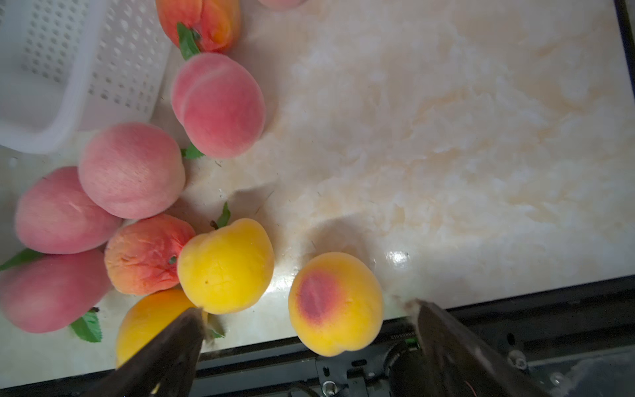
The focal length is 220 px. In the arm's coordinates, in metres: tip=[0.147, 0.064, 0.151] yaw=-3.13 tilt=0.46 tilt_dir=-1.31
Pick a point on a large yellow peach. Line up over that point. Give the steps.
Large yellow peach: at (336, 299)
Where the gripper would land: (328, 239)
Gap right in the picture ≈ 0.010 m
Gap up in the picture ≈ -0.028 m
Picture right, in the arm's axes = (cos(yaw), sin(yaw)) = (cos(-3.13), sin(-3.13)) = (-1.000, -0.012)
Picture up, in the arm's axes = (-sin(yaw), cos(yaw)) = (0.012, -1.000)
Move = gap right * picture right + gap up * picture up = 0.010 * (-1.000, -0.012) + (-0.028) * (0.012, -1.000) = (-0.010, 0.028) m
Goal = tip + move = (0.147, 0.064) + (-0.010, 0.028) = (0.137, 0.092) m
Distance to move = sqrt((-0.010)^2 + 0.028^2) = 0.030 m
Lined up already (within 0.02 m)? 0.030 >= 0.02, so no
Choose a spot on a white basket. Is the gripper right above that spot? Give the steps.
White basket: at (84, 51)
Where the gripper would land: (328, 239)
Gap right in the picture ≈ -0.157 m
Gap up in the picture ≈ 0.136 m
Picture right, in the arm's axes = (cos(yaw), sin(yaw)) = (cos(-3.13), sin(-3.13)) = (-1.000, -0.012)
Picture up, in the arm's axes = (-sin(yaw), cos(yaw)) = (0.012, -1.000)
Move = gap right * picture right + gap up * picture up = -0.157 * (-1.000, -0.012) + 0.136 * (0.012, -1.000) = (0.159, -0.134) m
Goal = tip + move = (0.147, 0.064) + (0.159, -0.134) = (0.306, -0.070) m
Distance to move = sqrt(0.159^2 + (-0.134)^2) = 0.208 m
Lined up (within 0.02 m)? 0.208 >= 0.02, so no
